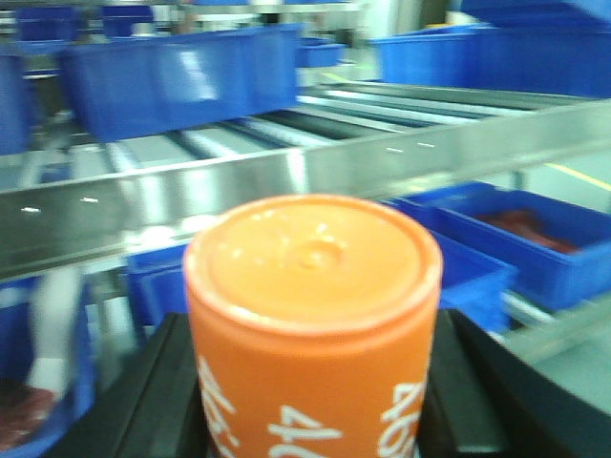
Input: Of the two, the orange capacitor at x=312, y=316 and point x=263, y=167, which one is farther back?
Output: Point x=263, y=167.
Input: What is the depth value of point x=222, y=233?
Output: 4 inches.
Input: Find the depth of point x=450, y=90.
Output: 47 inches.
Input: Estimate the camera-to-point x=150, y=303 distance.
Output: 48 inches.
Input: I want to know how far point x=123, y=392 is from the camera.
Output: 3 inches.
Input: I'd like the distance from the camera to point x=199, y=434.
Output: 4 inches.
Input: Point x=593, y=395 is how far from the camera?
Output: 58 inches.
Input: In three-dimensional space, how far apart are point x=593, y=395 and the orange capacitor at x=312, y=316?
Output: 69 inches.
